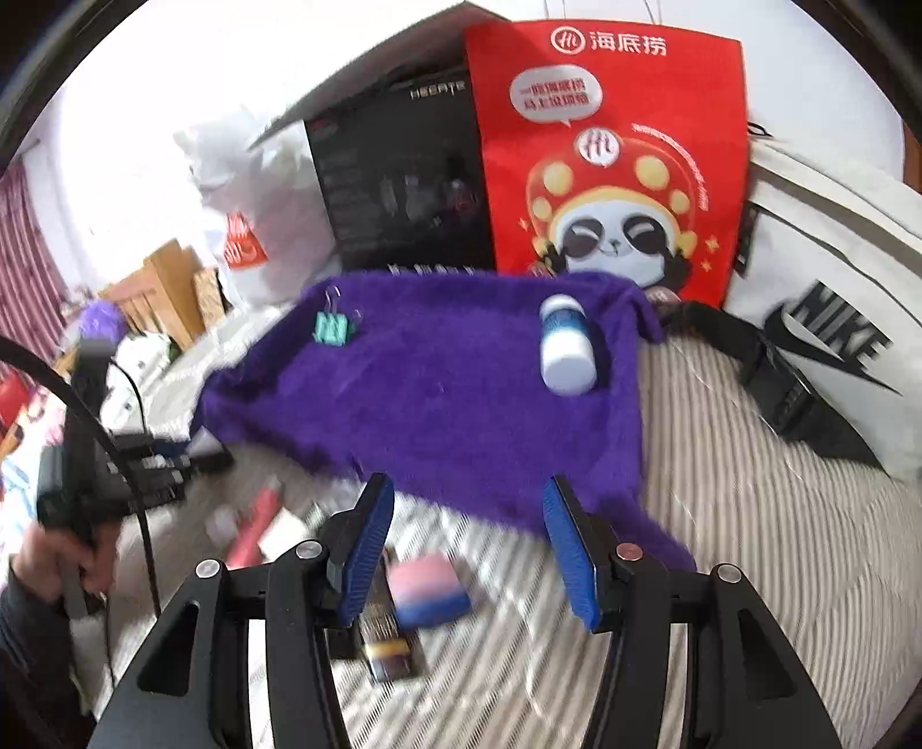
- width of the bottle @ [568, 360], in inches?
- That'd be about 1.4 inches.
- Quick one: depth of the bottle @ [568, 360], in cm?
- 22.0 centimetres.
